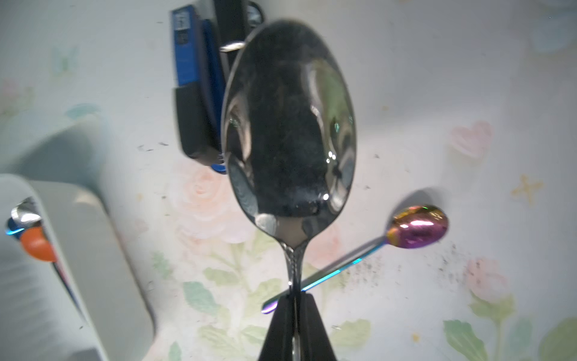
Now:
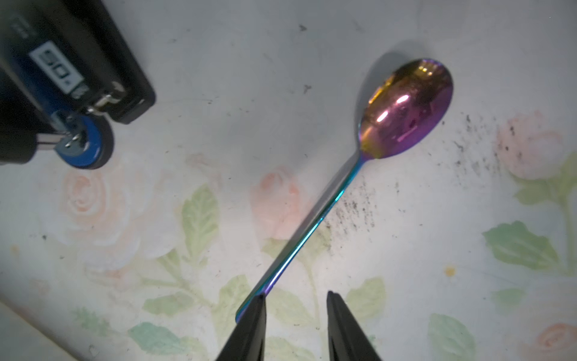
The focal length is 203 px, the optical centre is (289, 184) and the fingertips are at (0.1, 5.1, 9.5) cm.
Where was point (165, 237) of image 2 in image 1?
[241, 232]
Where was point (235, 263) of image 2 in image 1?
[278, 269]
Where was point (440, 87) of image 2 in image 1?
[439, 227]
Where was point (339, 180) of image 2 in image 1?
[365, 248]
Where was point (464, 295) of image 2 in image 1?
[419, 358]
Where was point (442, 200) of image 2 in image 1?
[424, 288]
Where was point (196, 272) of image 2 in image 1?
[250, 263]
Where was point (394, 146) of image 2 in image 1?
[406, 244]
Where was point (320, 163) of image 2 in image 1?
[358, 232]
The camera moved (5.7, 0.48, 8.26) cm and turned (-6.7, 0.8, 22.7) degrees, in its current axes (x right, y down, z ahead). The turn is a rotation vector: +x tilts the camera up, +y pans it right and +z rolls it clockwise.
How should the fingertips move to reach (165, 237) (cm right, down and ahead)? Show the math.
Match in image 1: (241, 232)
Lens distortion: small
With the camera's turn undone = (241, 232) rotated by (6.7, -0.8, -22.7) degrees = (257, 223)
Disparity in x = 257 - 165 = 92 px
Pixels from centre = 257 - 289 = -32 px
Depth = (focal length × move right - pixels from centre × move ahead) / disparity = (203 × 5.7 - (-32) × 8.26) / 92 = (1157.1 - (-264.32)) / 92 = 1421.42 / 92 = 15.5 cm
Right of the camera ≈ -9.6 cm
Down from the camera ≈ 3.7 cm
Offset = (right, down, depth) - fingertips = (-9.6, 3.7, 15.5) - (0.1, 5.1, 9.5) = (-9.7, -1.4, 6.0) cm
Would the fingertips close on that exact spot? no
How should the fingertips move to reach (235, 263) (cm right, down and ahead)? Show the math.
Match in image 1: (278, 269)
Lens distortion: small
With the camera's turn undone = (278, 269) rotated by (6.7, -0.8, -22.7) degrees = (304, 241)
Disparity in x = 304 - 235 = 69 px
Pixels from centre = 304 - 289 = 15 px
Depth = (focal length × move right - pixels from centre × move ahead) / disparity = (203 × 5.7 - 15 × 8.26) / 69 = (1157.1 - 123.9) / 69 = 1033.2 / 69 = 15.0 cm
Right of the camera ≈ -4.0 cm
Down from the camera ≈ 5.4 cm
Offset = (right, down, depth) - fingertips = (-4.0, 5.4, 15.0) - (0.1, 5.1, 9.5) = (-4.1, 0.3, 5.5) cm
Would the fingertips close on that exact spot? no
